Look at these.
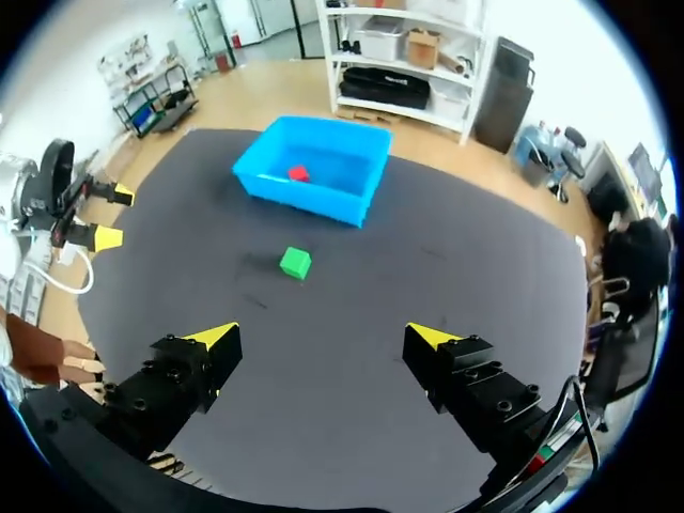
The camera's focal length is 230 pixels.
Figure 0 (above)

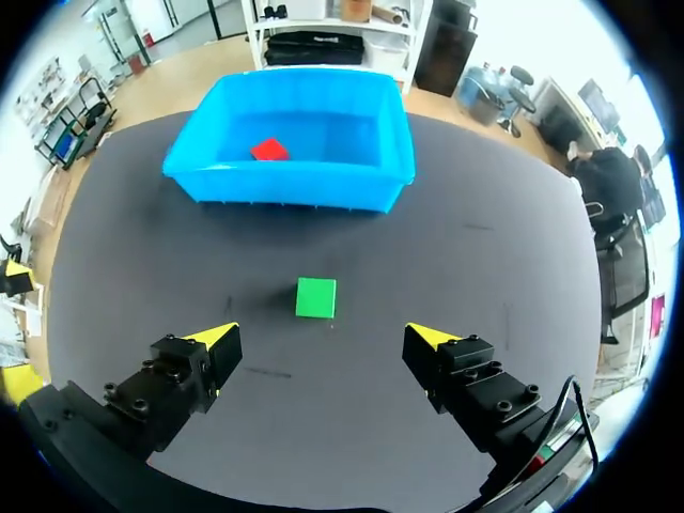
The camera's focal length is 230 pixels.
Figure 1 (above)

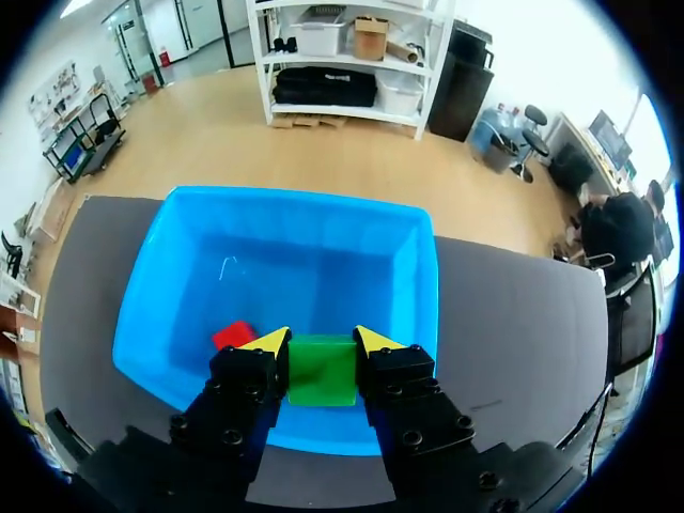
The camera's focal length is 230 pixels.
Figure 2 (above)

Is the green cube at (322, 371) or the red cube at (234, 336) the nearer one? The green cube
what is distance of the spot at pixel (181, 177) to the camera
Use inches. 49.0 in
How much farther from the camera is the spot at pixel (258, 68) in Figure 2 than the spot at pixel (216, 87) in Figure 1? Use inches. 33.4 in
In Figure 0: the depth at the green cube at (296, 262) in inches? 11.7 in
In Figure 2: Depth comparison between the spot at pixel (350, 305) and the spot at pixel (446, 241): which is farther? The spot at pixel (446, 241)
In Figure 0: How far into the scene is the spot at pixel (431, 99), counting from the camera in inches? 52.7 in
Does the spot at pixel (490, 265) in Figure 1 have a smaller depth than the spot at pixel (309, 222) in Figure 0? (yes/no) Yes
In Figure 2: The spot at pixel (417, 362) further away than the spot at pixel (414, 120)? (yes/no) No
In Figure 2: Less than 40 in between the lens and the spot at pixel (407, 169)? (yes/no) No
